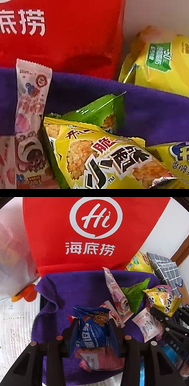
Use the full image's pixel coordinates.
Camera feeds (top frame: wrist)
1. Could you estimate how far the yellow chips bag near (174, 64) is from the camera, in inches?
8.5 inches.
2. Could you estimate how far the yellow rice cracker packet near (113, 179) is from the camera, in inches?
2.8 inches.
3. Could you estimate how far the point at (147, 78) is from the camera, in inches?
8.2 inches.
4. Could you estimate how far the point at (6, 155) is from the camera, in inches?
6.2 inches.
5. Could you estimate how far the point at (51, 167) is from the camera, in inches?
6.0 inches.
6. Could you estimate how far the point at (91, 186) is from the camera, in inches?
3.0 inches.
